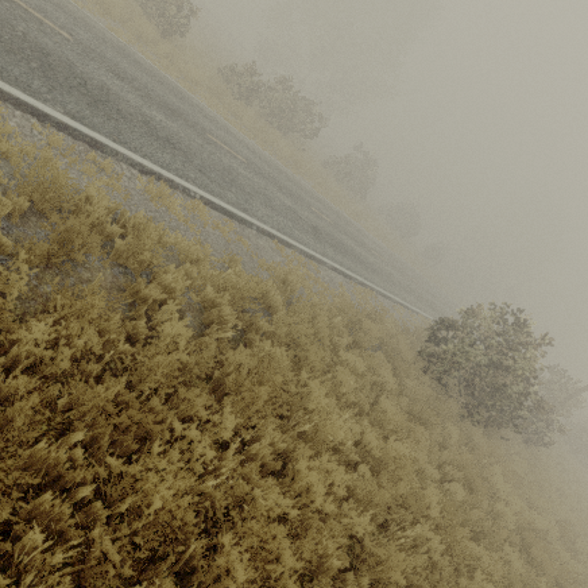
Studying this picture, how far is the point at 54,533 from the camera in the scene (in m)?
2.98

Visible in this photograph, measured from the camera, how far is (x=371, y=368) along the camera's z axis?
33.7 feet

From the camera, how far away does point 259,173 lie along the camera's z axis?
564 inches

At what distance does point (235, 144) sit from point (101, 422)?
12.4m

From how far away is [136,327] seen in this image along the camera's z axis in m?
5.01

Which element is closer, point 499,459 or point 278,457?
point 278,457

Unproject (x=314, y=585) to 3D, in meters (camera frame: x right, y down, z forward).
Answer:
(0.21, 3.02, 4.37)

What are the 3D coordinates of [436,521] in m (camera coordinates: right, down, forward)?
(2.31, 3.70, 6.96)

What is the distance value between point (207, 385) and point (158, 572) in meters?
2.52

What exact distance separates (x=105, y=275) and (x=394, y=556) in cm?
485

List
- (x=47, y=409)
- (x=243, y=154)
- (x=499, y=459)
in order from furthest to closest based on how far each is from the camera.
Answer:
(x=243, y=154) → (x=499, y=459) → (x=47, y=409)

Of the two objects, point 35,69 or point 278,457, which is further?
point 35,69

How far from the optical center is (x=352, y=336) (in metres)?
10.4

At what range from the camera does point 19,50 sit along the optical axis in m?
7.04

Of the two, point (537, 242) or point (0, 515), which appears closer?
point (0, 515)

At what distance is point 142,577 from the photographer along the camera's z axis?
331 centimetres

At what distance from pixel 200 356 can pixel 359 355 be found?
4554mm

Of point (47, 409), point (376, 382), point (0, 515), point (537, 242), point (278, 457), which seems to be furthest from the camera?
point (537, 242)

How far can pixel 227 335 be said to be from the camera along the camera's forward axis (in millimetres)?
6022

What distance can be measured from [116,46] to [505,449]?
56.5 ft

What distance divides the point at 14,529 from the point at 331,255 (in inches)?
496

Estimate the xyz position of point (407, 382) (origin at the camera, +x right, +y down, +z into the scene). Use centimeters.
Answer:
(296, 232, 1126)

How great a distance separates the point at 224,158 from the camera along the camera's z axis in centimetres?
1220
